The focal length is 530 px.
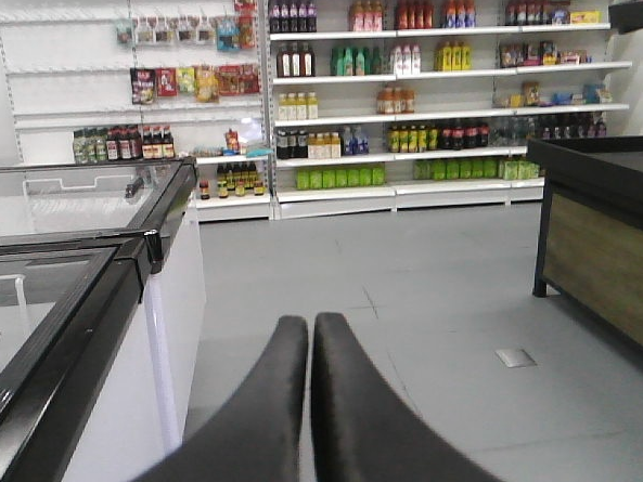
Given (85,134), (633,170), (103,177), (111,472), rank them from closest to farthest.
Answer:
(111,472)
(103,177)
(633,170)
(85,134)

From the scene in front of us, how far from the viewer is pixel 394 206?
401.6 centimetres

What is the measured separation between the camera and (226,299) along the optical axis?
8.696ft

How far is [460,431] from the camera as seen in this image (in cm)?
169.2

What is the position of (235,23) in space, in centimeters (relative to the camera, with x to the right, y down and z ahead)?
(-62.0, -158.0, 380.0)

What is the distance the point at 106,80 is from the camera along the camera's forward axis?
3.83 meters

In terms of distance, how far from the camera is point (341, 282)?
110.74 inches

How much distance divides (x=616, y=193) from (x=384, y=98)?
235.0 cm

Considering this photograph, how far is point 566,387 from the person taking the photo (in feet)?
6.22

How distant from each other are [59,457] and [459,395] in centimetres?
157.2

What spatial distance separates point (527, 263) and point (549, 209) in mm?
655

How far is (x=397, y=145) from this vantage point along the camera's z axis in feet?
13.26

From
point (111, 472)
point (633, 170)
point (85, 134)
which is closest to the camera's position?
point (111, 472)

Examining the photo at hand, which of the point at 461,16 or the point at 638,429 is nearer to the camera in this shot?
the point at 638,429

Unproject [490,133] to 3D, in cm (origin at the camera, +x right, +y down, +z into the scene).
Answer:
(134.4, -85.5, 424.2)

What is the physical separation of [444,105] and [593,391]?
2817mm

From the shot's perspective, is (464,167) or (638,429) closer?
(638,429)

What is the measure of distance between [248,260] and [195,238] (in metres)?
1.49

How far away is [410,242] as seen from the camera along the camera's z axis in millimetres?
3386

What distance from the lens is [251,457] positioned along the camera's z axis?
0.213ft

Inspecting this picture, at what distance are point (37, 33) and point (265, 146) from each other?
5.785 ft

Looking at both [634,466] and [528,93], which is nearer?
[634,466]

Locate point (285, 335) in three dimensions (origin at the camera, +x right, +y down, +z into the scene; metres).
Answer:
(-0.007, 0.018, 0.101)
